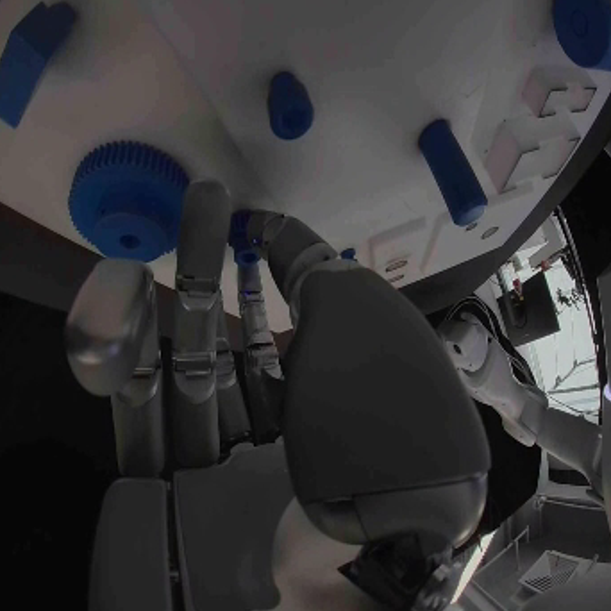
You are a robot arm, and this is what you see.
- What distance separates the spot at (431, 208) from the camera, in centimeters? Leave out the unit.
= 17.2
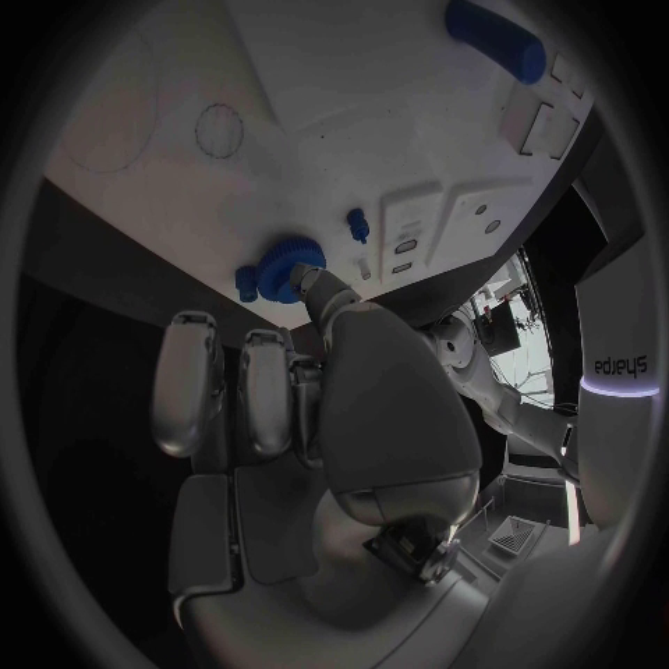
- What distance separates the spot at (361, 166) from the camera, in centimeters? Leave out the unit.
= 9.7
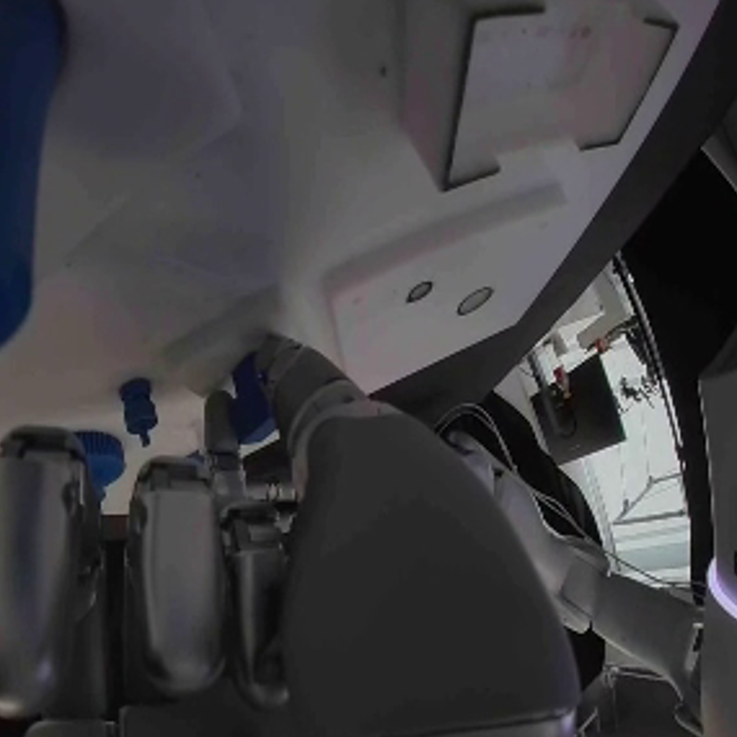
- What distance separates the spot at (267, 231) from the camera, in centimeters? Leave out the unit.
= 9.9
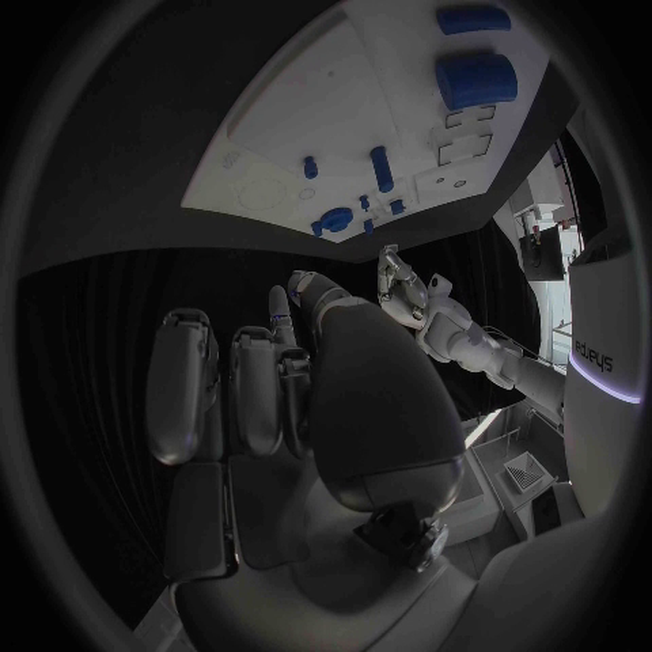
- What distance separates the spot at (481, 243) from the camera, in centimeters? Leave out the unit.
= 100.4
